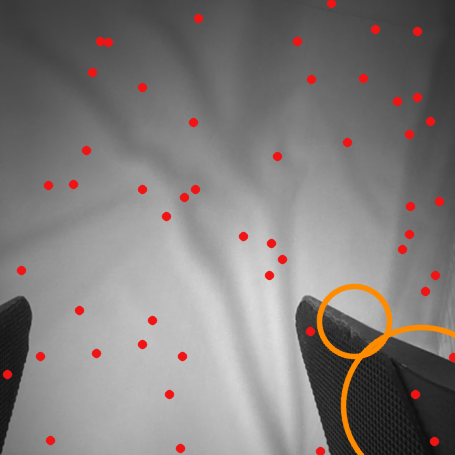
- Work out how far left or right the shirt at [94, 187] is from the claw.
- left 4.7 centimetres
